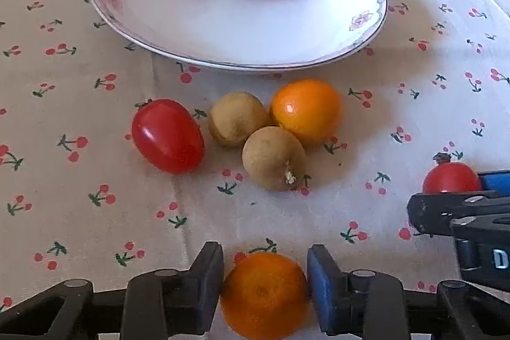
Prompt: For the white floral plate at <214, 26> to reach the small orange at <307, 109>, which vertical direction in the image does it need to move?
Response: down

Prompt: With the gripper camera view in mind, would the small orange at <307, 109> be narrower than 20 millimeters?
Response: no

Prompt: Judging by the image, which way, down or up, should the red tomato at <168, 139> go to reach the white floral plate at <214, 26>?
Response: up

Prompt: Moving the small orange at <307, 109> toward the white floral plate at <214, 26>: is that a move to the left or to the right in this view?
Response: left

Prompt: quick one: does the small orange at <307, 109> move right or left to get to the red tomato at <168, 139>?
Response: left

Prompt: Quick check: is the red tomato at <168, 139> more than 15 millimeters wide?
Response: yes

